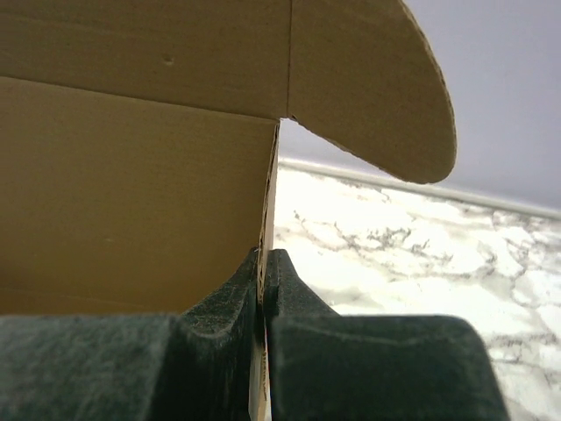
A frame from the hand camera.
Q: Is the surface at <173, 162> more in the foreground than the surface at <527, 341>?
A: yes
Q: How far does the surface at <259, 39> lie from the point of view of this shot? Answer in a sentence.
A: In camera coordinates, the surface at <259, 39> has a depth of 0.115m.
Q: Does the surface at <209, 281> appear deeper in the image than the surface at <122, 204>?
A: yes
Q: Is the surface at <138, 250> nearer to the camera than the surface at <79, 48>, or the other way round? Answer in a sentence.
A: Comparing how far the surface at <79, 48> and the surface at <138, 250> are from the camera, the nearer is the surface at <79, 48>.
